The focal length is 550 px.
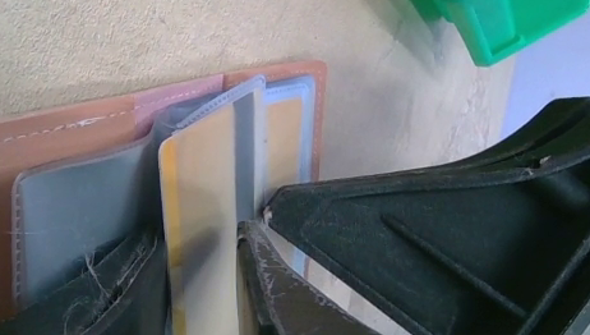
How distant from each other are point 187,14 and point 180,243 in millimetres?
61

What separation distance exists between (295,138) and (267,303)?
0.110 metres

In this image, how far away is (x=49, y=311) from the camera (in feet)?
0.263

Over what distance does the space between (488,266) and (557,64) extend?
1.907 feet

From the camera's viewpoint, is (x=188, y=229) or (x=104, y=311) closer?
(x=104, y=311)

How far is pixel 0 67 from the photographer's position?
100 mm

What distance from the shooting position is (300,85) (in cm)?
19.5

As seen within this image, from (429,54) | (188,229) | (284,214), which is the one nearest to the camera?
(188,229)

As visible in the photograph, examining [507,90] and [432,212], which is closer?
[432,212]

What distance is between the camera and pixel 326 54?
225 millimetres

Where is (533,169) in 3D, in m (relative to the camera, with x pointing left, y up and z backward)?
(-0.070, 0.000, -0.172)

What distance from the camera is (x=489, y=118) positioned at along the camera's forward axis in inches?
23.36

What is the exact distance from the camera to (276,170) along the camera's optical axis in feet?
0.604

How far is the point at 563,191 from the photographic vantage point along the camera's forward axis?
6.89 inches

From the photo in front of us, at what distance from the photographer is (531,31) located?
1.115 feet

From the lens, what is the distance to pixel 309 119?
0.670ft

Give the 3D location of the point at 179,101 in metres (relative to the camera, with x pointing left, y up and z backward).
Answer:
(0.032, 0.018, -0.147)

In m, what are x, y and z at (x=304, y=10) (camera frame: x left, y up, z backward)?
(-0.003, 0.058, -0.202)

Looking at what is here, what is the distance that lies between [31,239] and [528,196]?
14.4cm

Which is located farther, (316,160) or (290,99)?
(316,160)

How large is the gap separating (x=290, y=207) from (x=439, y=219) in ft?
0.151

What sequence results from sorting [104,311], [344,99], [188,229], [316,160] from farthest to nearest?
1. [344,99]
2. [316,160]
3. [188,229]
4. [104,311]

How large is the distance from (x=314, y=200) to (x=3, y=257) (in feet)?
0.305
